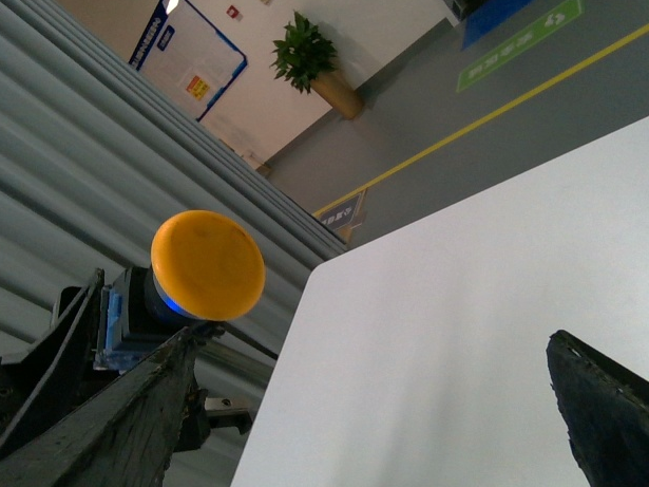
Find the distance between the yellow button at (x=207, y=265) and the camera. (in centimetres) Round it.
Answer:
approximately 13 cm
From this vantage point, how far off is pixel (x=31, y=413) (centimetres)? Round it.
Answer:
approximately 17 cm
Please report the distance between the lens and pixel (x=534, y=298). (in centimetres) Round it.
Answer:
approximately 44 cm
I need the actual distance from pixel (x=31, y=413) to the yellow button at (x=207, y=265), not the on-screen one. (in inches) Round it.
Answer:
approximately 4 in
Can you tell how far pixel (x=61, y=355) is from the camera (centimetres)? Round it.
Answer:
approximately 17 cm
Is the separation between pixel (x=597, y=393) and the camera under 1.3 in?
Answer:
no
